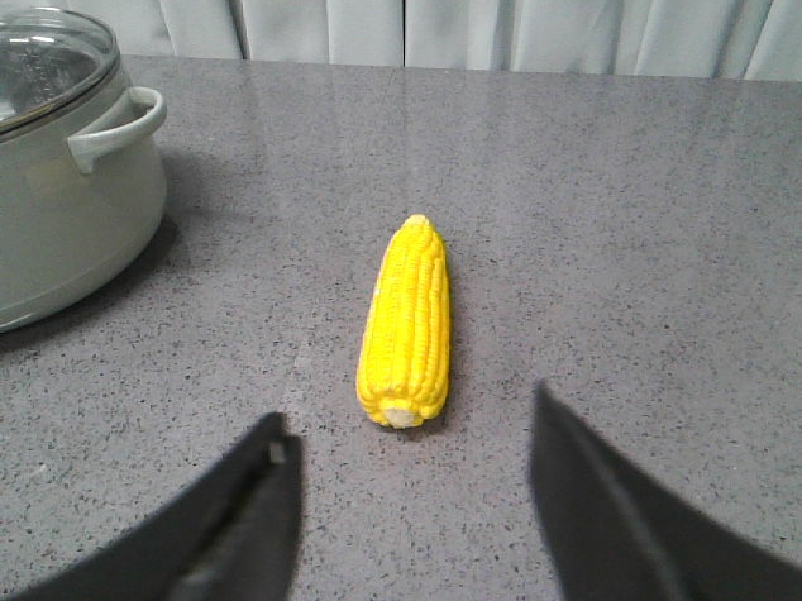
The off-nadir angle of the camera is 47°.
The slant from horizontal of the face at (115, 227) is 90°.
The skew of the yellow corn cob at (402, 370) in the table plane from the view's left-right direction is 87°.
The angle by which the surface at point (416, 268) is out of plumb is 84°.
